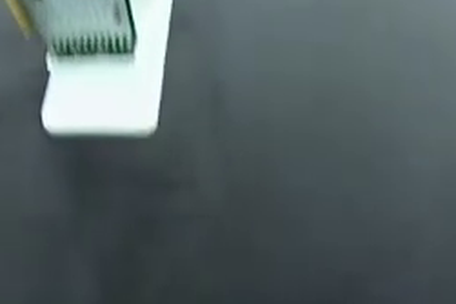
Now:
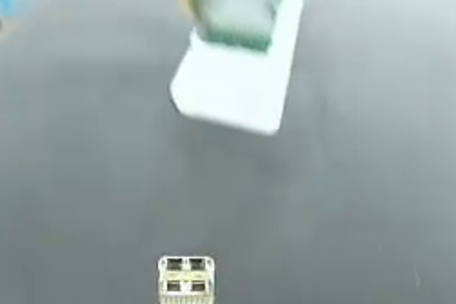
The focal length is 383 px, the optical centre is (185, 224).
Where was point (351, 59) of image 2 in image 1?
[242, 15]
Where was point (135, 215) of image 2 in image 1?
[32, 274]
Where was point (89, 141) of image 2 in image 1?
out of view
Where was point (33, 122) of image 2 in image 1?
out of view
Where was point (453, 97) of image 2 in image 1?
[371, 37]
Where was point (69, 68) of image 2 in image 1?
out of view
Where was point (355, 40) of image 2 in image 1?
out of view
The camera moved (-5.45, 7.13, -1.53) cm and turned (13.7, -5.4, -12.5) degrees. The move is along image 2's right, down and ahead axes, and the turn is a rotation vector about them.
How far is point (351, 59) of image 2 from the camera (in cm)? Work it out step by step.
Match in image 1: (242, 15)
Lens distortion: too large to triangulate
Depth ≈ 30.8 cm
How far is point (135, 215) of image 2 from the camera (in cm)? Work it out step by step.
Match in image 1: (32, 274)
Lens distortion: too large to triangulate
Depth ≈ 23.9 cm
